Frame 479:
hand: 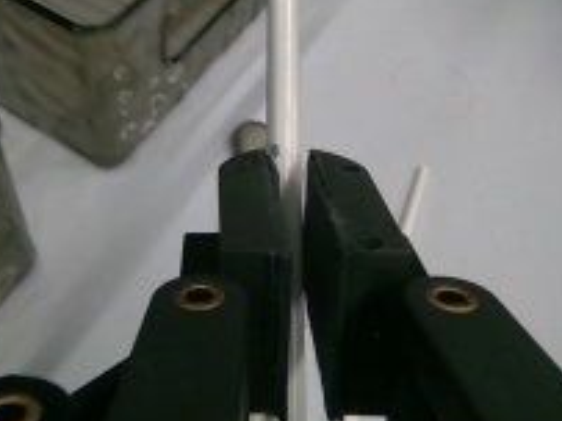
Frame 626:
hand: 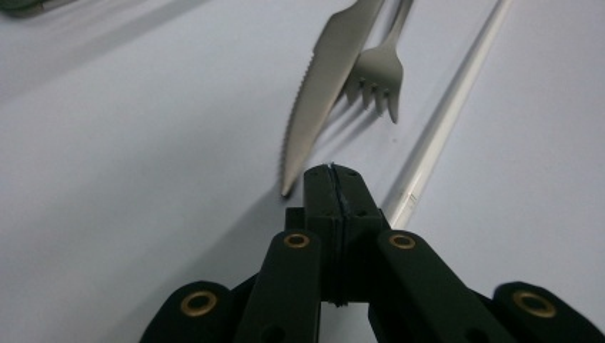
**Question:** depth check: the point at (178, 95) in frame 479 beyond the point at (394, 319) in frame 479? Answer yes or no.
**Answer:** Yes

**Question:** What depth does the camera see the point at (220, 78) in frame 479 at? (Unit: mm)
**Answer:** 274

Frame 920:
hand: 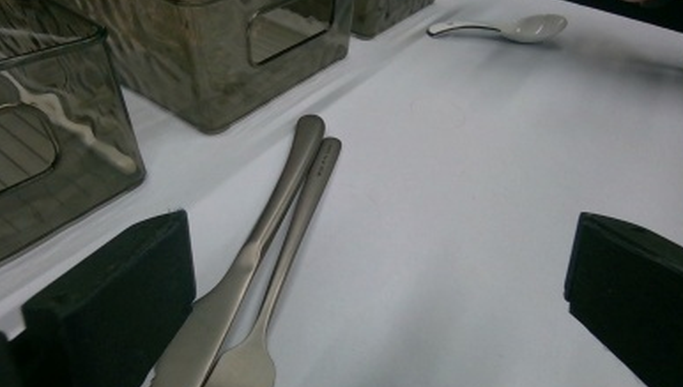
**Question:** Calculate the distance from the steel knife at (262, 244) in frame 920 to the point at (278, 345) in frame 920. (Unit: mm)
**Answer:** 46

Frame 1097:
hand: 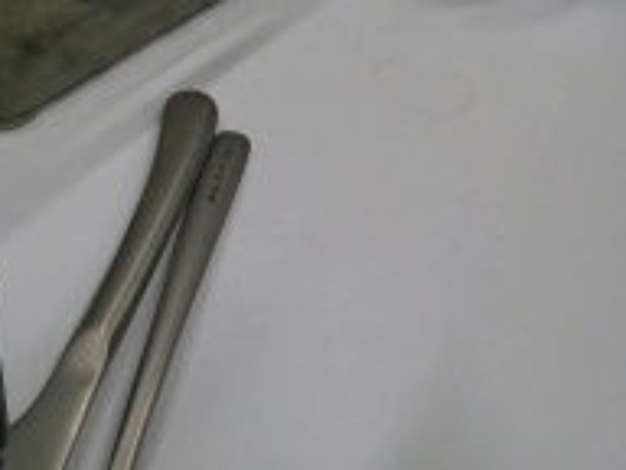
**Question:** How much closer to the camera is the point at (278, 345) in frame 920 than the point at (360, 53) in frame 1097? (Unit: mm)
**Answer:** 143

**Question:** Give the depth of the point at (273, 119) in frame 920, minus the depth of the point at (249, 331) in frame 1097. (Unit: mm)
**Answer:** 71

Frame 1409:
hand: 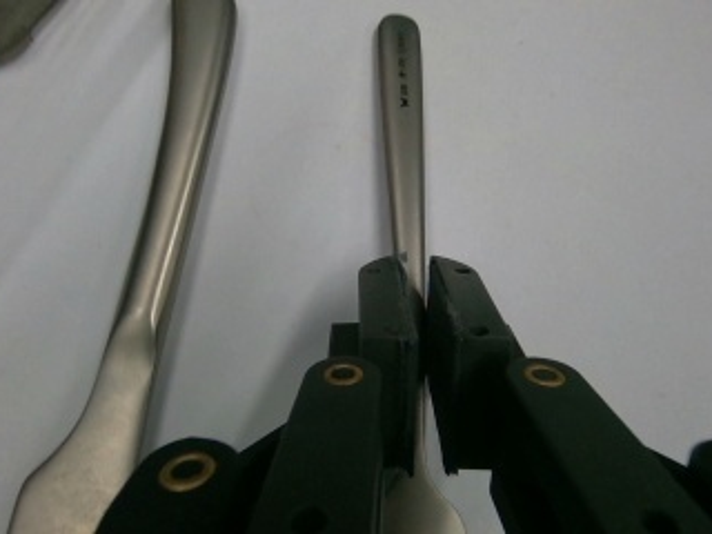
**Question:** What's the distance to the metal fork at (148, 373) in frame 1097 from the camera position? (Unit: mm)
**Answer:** 163

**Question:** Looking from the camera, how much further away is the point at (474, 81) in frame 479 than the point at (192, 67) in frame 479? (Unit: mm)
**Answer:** 42

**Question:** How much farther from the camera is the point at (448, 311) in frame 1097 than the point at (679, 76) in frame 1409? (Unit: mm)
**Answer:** 43

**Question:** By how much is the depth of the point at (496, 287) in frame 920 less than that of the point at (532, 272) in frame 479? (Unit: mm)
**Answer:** 70

